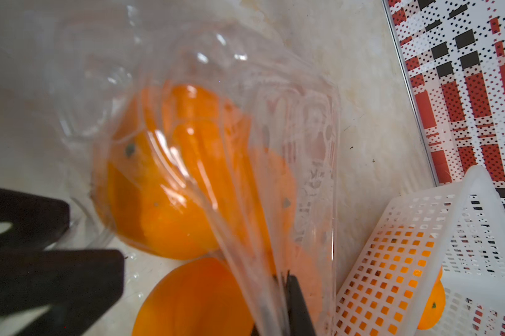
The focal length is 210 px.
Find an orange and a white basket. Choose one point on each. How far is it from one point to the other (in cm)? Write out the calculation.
Orange: pixel (436, 303), depth ~ 26.5 cm
White basket: pixel (446, 225), depth ~ 20.3 cm
Offset across the image ~ 11.5 cm
Depth offset = 26.5 - 20.3 = 6.2 cm
Straight-line distance = sqrt(offset across the image**2 + depth offset**2) = sqrt(11.5**2 + 6.2**2) = 13.1 cm
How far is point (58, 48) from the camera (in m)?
0.148
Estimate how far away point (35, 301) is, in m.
0.048
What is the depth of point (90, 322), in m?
0.061
